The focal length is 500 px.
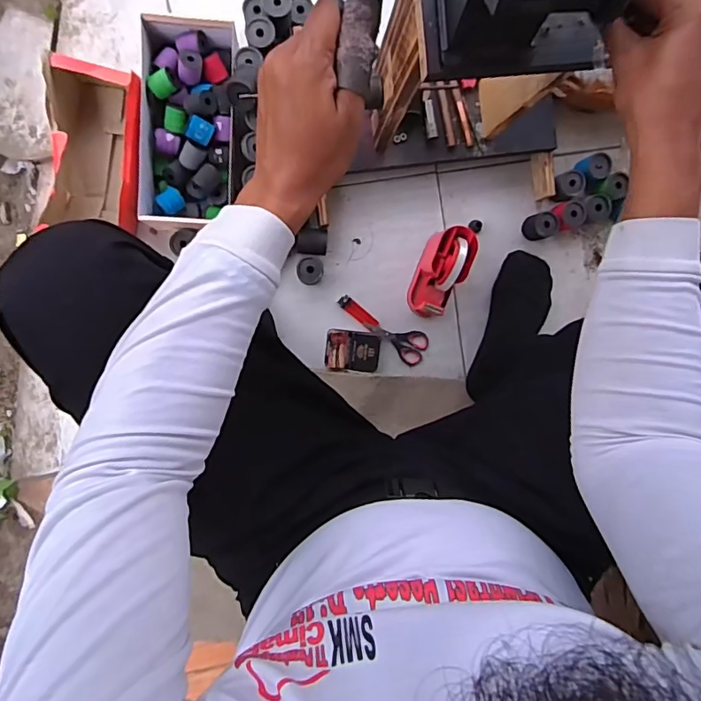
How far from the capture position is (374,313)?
34.58 inches

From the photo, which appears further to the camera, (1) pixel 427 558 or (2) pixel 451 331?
(2) pixel 451 331

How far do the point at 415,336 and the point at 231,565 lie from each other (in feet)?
1.64

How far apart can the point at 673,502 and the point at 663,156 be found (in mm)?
265

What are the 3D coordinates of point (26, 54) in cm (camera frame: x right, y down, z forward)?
(-51.9, -47.5, 80.2)

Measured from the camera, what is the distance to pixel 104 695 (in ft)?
0.76

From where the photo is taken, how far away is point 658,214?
412 mm

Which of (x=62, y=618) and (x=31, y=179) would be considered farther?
(x=31, y=179)

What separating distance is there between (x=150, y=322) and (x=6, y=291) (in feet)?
0.41

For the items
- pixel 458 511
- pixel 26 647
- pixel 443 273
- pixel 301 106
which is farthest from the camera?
pixel 443 273

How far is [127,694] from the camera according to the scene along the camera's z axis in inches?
9.26

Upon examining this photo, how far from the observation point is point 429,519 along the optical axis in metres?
0.46

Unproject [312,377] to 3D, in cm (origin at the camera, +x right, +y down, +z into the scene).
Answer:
(-4.5, 3.2, 59.3)

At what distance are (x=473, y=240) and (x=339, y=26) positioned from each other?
0.50 metres

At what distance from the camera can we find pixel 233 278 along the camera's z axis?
37.4 cm

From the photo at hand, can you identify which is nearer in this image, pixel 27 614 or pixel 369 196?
pixel 27 614

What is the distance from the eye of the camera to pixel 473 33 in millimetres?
451

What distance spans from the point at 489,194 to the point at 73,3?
738 millimetres

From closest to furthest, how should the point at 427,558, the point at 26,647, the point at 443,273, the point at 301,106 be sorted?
1. the point at 26,647
2. the point at 301,106
3. the point at 427,558
4. the point at 443,273

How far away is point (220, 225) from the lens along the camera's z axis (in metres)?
0.39

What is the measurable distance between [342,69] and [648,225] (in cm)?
27.3

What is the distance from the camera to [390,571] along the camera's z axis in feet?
1.36

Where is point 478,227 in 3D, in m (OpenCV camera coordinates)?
(0.221, -0.212, 0.866)
